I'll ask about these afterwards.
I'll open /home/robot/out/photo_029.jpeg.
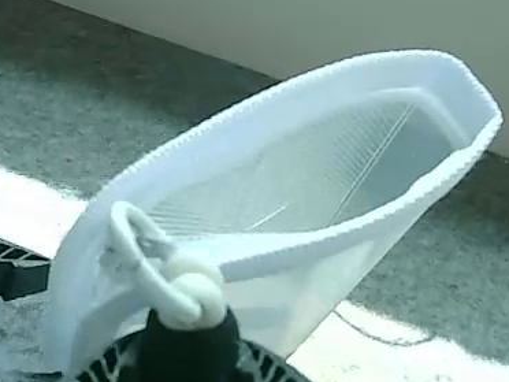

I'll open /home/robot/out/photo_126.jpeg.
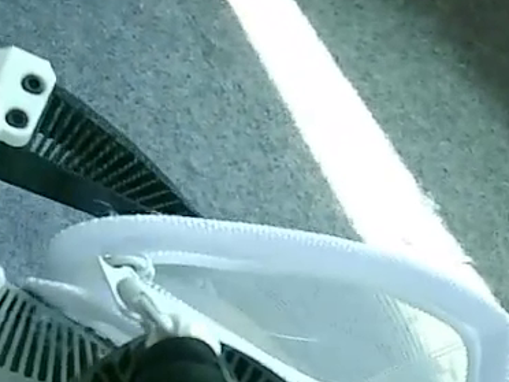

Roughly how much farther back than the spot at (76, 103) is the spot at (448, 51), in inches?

13.7 inches

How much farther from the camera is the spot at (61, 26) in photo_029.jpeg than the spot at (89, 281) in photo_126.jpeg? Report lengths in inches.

15.0 inches

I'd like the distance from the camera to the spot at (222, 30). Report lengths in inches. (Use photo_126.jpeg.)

18.4 inches

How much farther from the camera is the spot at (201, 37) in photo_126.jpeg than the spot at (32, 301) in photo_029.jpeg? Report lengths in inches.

4.9 inches

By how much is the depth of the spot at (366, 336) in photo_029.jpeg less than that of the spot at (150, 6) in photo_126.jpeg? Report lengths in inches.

4.1 inches

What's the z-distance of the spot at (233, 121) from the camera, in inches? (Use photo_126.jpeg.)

16.9 inches

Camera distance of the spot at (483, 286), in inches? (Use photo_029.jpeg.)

15.9 inches

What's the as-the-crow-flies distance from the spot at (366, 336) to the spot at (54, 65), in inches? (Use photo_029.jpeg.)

12.5 inches

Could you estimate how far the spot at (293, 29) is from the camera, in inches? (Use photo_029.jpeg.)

20.0 inches

